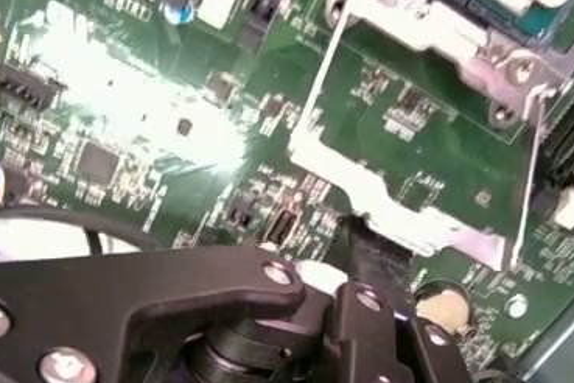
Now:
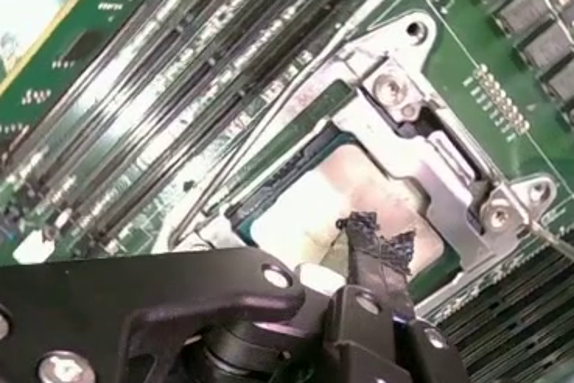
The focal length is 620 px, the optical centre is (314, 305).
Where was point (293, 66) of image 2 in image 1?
out of view
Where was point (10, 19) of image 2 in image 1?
out of view
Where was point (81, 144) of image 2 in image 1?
out of view
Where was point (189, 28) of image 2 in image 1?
out of view
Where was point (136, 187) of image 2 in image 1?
out of view
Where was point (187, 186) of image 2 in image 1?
out of view
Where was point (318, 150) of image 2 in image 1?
out of view
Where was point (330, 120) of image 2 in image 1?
out of view
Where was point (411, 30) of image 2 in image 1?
out of view
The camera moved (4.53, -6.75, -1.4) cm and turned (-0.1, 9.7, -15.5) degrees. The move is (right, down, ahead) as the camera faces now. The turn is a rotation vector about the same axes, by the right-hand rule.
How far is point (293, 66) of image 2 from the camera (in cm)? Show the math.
Match in image 1: out of view, so can't triangulate
Depth ≈ 15.2 cm
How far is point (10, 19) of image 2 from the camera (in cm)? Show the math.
Match in image 1: out of view, so can't triangulate
Depth ≈ 14.8 cm
